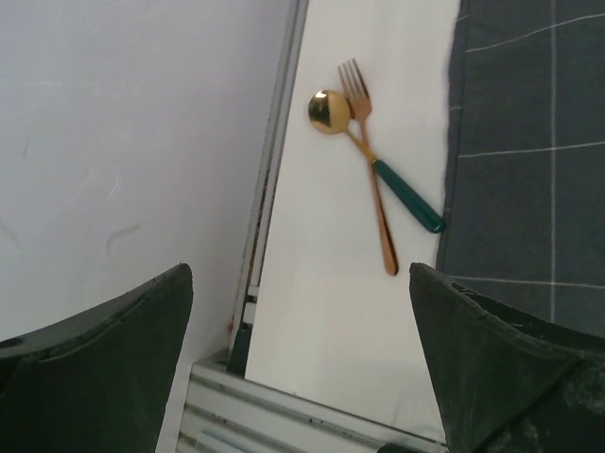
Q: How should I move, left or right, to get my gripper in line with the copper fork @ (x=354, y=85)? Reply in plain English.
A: Right, that's it.
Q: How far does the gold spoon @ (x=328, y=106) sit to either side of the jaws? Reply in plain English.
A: 0.026 m right or so.
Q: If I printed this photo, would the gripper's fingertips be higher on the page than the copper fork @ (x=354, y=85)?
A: No.
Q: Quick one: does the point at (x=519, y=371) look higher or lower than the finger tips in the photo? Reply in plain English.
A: In the photo, the point at (x=519, y=371) appears lower than the finger tips.
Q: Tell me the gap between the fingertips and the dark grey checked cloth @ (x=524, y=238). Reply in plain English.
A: It measures 0.198 m.
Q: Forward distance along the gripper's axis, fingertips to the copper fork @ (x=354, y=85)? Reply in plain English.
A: Approximately 0.267 m.
